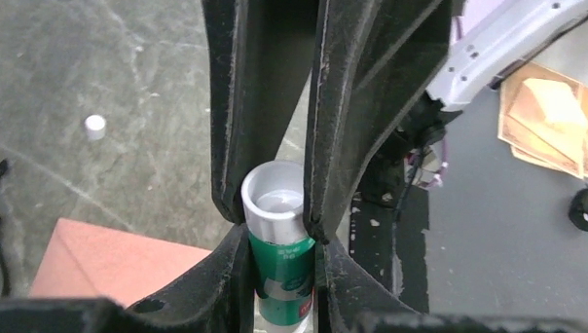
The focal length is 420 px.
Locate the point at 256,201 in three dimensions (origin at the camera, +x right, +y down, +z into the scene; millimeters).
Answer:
(-9, 9, 108)

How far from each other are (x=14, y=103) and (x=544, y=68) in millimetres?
960

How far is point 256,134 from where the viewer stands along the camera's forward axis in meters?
0.114

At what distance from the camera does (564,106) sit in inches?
33.20

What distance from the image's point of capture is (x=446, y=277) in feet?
1.861

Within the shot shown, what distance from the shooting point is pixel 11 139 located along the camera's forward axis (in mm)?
447

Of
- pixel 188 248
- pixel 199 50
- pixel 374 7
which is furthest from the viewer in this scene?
pixel 199 50

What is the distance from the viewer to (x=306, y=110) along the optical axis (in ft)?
2.031

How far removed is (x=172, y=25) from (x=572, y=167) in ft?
2.463

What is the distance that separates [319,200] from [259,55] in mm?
42

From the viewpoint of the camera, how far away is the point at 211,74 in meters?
0.104

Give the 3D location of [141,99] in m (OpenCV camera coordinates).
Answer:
(-0.189, -0.082, 0.528)

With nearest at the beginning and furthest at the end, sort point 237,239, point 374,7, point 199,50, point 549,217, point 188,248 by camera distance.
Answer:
point 374,7 → point 237,239 → point 188,248 → point 199,50 → point 549,217

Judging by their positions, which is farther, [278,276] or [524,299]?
[524,299]

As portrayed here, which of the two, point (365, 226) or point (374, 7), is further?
point (365, 226)

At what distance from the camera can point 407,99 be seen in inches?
4.96

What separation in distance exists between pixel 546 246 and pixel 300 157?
444 mm

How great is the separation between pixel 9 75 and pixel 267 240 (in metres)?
0.501

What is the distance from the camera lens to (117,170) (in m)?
0.473

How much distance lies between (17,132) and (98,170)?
9.1 centimetres

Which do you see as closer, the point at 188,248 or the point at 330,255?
the point at 330,255

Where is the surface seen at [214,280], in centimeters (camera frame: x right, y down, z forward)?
(-1.7, 2.4, 8.9)

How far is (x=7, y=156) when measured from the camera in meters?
0.438
